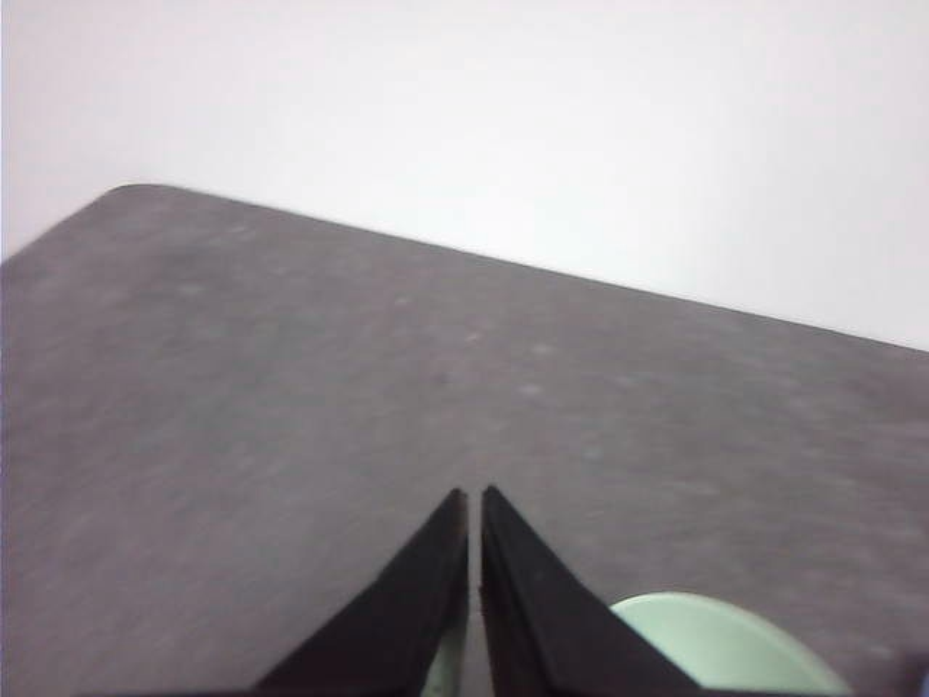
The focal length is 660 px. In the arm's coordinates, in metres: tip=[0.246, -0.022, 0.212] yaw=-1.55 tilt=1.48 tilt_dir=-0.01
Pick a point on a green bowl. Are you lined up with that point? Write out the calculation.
Green bowl: pixel (720, 649)
Spot straight below the gripper: below the image
Error right in the image ≈ 0.152 m
Error up in the image ≈ 0.118 m
Image right, in the arm's axes = (cos(yaw), sin(yaw)) = (cos(-1.55), sin(-1.55)) = (0.021, -1.000)
Image up, in the arm's axes = (-sin(yaw), cos(yaw)) = (1.000, 0.021)
Move = error right × image right + error up × image up = 0.152 × (0.021, -1.000) + 0.118 × (1.000, 0.021) = (0.121, -0.150) m
Goal = tip + move = (0.246, -0.022) + (0.121, -0.150) = (0.367, -0.172) m
Length of the move = √(0.121² + (-0.150)²) = 0.193 m
Lined up (within 0.02 m)? 0.193 ≥ 0.02, so no
